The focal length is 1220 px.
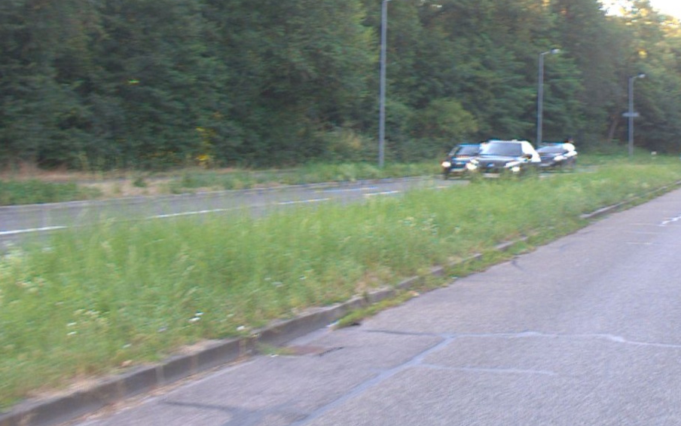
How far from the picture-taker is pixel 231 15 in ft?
150

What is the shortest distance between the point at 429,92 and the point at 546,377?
67.1 meters

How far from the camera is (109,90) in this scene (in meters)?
38.5

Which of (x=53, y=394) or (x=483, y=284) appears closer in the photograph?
(x=53, y=394)

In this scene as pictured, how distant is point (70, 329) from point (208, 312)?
1.76 meters

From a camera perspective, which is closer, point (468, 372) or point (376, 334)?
point (468, 372)

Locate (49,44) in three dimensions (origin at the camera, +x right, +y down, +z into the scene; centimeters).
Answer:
(-789, -440, 3383)

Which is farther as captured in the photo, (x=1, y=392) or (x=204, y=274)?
(x=204, y=274)

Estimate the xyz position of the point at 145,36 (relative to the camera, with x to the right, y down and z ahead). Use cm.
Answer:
(-615, -534, 3910)

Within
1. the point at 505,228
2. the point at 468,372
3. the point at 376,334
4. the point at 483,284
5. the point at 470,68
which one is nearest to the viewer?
the point at 468,372

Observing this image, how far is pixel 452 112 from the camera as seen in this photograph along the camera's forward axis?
74493 millimetres

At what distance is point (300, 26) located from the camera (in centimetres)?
4806

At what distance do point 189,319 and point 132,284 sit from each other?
49cm

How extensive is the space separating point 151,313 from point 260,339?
923 mm

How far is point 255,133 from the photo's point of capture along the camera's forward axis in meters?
47.9

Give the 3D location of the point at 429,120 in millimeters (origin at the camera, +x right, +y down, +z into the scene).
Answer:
(5489, -5423, 74778)

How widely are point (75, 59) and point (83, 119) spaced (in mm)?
1750

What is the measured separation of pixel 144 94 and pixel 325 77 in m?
10.6

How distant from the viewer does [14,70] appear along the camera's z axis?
1406 inches

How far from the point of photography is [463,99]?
76804mm

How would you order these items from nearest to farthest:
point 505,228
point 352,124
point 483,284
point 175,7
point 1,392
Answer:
point 1,392, point 483,284, point 505,228, point 175,7, point 352,124

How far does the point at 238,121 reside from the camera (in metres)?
47.3

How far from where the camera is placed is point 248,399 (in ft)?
24.8
